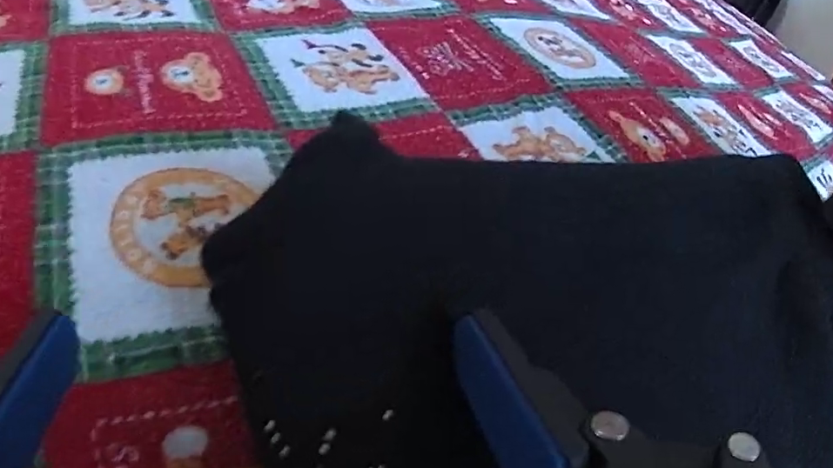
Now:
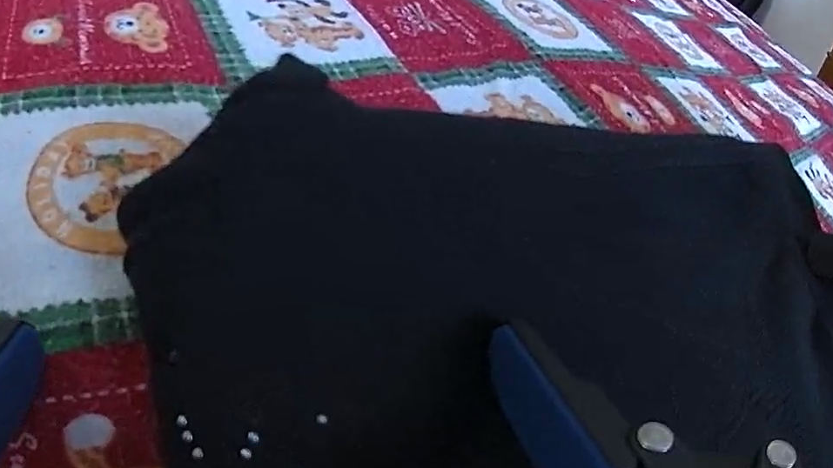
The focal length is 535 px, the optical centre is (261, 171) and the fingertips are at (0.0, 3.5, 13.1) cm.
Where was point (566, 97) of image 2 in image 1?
[586, 126]
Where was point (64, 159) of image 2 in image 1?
[142, 203]
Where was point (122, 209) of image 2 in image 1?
[206, 250]
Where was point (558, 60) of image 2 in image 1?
[578, 90]
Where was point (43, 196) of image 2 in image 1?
[126, 236]
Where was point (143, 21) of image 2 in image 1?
[197, 71]
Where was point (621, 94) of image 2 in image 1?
[637, 119]
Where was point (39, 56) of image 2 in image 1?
[105, 106]
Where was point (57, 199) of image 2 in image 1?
[139, 239]
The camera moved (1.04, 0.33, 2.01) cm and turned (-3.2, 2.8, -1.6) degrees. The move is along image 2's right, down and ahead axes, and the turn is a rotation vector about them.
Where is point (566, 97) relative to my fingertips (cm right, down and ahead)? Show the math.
In image 1: (586, 126)
Lens distortion: too large to triangulate
Estimated depth ≈ 23.1 cm
Right of the camera ≈ 15.0 cm
Down from the camera ≈ -3.6 cm
Offset = (right, down, depth) - fingertips = (15.0, -3.6, 23.1) - (0.0, 3.5, 13.1) = (15.0, -7.1, 10.0) cm
Would closing now pinch that exact spot? no
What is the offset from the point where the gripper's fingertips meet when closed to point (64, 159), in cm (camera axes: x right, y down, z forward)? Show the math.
In image 1: (142, 203)
Lens distortion: too large to triangulate
Estimated depth ≈ 15.3 cm
Right of the camera ≈ -5.9 cm
Down from the camera ≈ -0.4 cm
Offset = (right, down, depth) - fingertips = (-5.9, -0.4, 15.3) - (0.0, 3.5, 13.1) = (-5.9, -3.9, 2.2) cm
Would closing now pinch that exact spot? no
